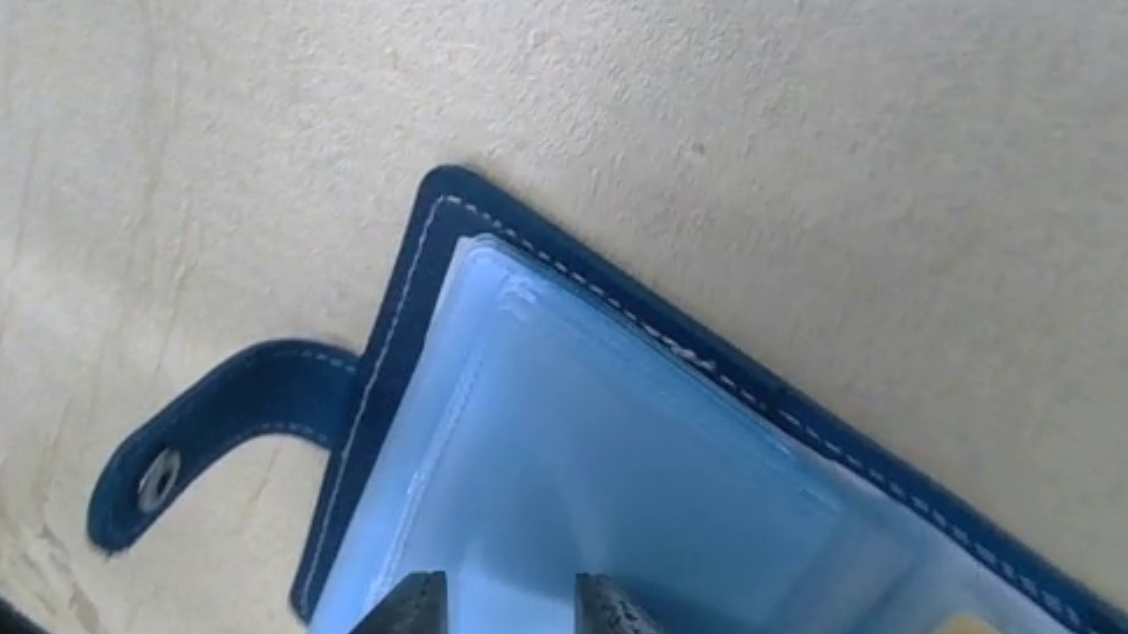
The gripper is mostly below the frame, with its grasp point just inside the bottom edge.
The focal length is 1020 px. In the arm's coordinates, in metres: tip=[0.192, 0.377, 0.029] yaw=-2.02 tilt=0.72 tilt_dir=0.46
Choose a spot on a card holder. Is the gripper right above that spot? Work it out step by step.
Card holder: pixel (560, 434)
Spot straight below the gripper: (540, 576)
Gap right in the picture: about 0.004 m
Gap up in the picture: about 0.024 m
Picture right, in the arm's axes = (cos(yaw), sin(yaw)) = (cos(-2.02), sin(-2.02)) = (-0.434, -0.901)
Picture up, in the arm's axes = (-sin(yaw), cos(yaw)) = (0.901, -0.434)
Move = gap right * picture right + gap up * picture up = 0.004 * (-0.434, -0.901) + 0.024 * (0.901, -0.434) = (0.020, -0.014) m
Target = tip + move = (0.192, 0.377) + (0.020, -0.014) = (0.212, 0.363) m
Distance to move = sqrt(0.020^2 + (-0.014)^2) = 0.024 m
Lined up (within 0.02 m)? 0.024 >= 0.02, so no
